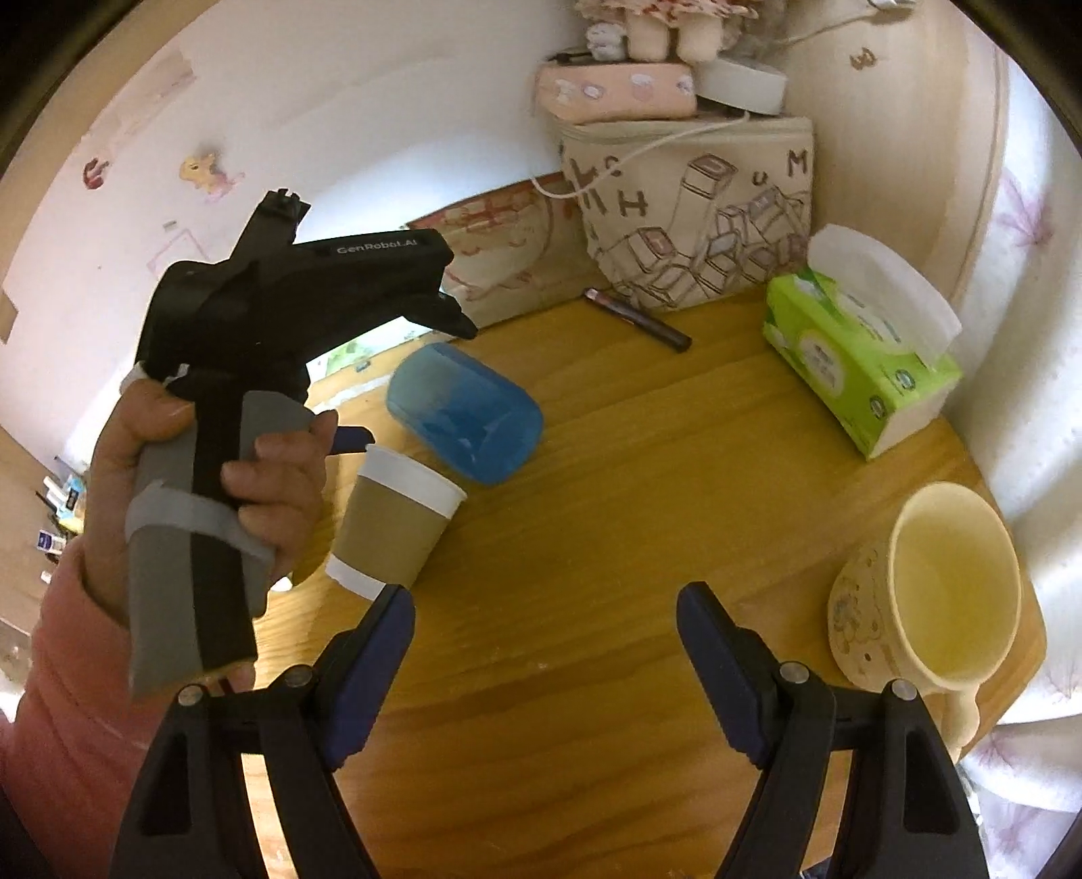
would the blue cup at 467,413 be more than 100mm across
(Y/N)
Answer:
N
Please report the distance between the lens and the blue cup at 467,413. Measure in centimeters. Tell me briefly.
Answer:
The blue cup at 467,413 sits 24.7cm from the camera.
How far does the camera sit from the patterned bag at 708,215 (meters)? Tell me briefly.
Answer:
In this image, the depth of the patterned bag at 708,215 is roughly 0.247m.
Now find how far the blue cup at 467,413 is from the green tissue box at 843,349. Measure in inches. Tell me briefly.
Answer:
The distance from the green tissue box at 843,349 to the blue cup at 467,413 is 9.2in.
